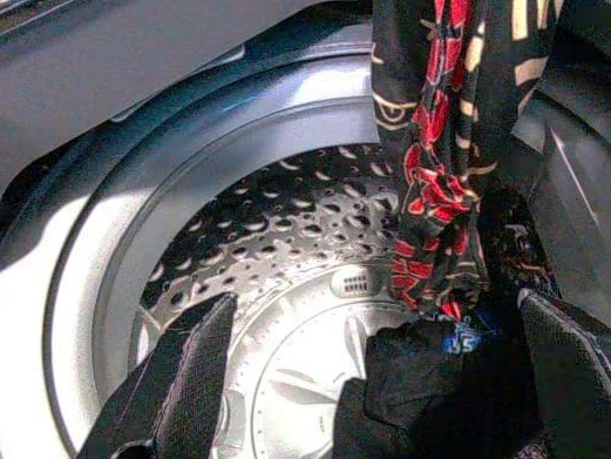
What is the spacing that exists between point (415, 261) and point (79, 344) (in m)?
0.284

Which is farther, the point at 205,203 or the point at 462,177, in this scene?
the point at 205,203

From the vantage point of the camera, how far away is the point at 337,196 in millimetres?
563

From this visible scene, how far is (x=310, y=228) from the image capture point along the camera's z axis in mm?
603

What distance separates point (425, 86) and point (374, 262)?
38.2cm

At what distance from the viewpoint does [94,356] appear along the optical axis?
0.993 feet

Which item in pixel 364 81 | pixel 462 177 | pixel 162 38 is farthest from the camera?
pixel 364 81

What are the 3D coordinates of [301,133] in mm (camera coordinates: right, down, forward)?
(-3, -84, 419)

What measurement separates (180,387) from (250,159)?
0.356 meters

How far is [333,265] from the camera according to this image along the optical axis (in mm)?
665

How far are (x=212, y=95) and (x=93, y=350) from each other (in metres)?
0.205

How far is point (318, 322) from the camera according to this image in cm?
67.1

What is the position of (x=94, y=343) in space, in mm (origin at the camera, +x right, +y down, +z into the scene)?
(-138, 74, 309)

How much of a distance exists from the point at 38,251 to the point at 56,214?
2.9 centimetres

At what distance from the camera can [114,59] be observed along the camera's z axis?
0.261 metres

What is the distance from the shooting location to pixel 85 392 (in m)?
0.275

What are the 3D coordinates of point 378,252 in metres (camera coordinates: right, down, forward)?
(0.101, 0.033, 0.656)

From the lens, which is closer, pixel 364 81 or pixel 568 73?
pixel 568 73

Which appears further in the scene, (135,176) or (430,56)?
(135,176)

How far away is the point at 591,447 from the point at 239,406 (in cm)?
60.4

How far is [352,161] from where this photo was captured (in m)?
0.498

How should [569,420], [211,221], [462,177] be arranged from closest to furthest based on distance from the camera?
[569,420] < [462,177] < [211,221]

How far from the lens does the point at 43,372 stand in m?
0.263
